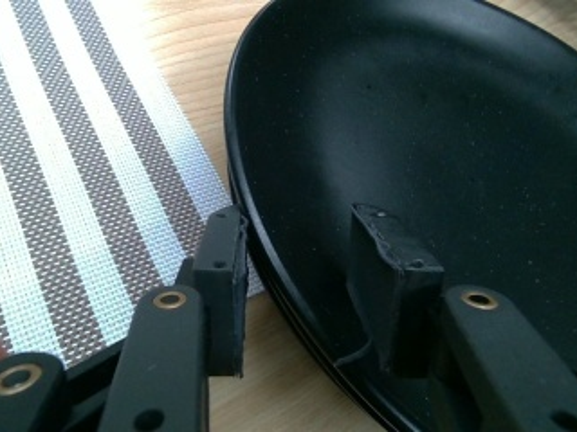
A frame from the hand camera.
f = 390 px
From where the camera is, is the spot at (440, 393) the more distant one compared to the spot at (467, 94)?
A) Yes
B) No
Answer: B
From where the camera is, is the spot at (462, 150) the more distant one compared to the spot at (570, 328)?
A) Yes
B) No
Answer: A
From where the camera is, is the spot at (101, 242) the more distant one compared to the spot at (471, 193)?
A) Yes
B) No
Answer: B
